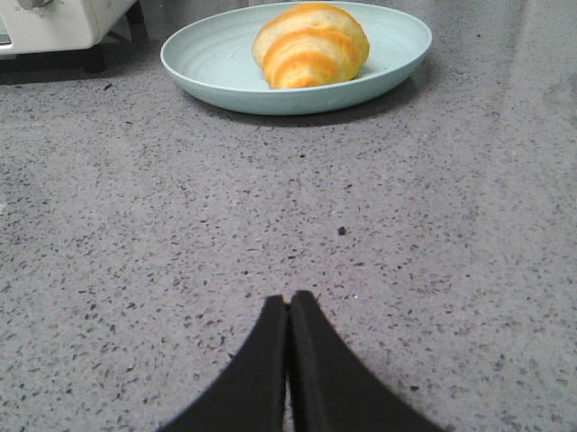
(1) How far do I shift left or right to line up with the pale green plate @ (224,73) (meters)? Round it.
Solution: Left 0.05 m
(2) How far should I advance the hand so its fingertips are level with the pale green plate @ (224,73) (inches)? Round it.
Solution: Approximately 11 in
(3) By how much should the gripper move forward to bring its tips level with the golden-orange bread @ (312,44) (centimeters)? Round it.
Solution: Approximately 21 cm
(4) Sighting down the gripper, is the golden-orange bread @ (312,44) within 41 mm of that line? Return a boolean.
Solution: False
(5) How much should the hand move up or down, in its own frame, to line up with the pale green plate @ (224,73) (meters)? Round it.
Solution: Up 0.05 m
